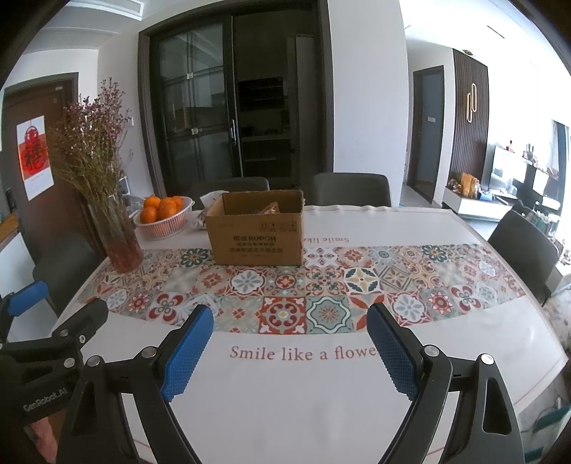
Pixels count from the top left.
| width (the open cardboard box) | 231 mm |
| farther target (the patterned tablecloth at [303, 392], the open cardboard box) | The open cardboard box |
